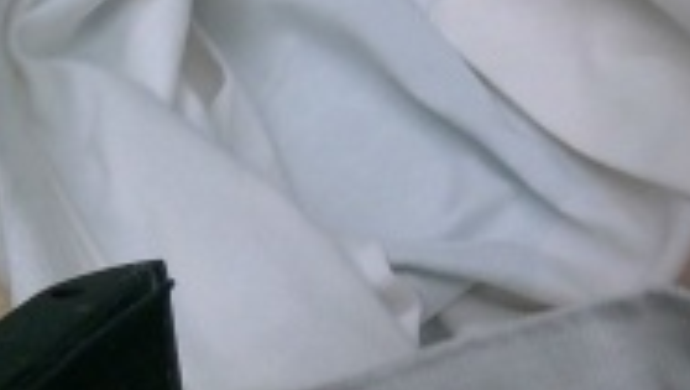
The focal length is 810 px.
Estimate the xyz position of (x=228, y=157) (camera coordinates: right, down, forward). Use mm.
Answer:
(-28, -9, 213)

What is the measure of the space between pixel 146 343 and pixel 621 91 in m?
0.209

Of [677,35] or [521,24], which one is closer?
[677,35]

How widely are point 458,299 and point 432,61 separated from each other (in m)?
0.106

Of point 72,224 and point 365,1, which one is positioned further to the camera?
point 365,1

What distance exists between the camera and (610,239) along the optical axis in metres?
0.232

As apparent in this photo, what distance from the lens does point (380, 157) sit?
270 millimetres

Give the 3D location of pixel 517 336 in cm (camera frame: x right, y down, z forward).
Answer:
(2.7, 2.2, 12.2)

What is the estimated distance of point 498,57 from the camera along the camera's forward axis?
10.99 inches

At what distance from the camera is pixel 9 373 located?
7.2 centimetres

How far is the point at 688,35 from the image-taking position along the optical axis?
0.846ft

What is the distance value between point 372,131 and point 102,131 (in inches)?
3.42

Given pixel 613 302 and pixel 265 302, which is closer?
pixel 613 302

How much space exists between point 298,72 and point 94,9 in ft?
0.229

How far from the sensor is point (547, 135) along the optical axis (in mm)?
259

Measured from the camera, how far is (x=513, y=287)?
197 millimetres

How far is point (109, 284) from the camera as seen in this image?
0.296ft

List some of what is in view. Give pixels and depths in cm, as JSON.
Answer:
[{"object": "white tote bag", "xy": [472, 269], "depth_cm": 19.7}]
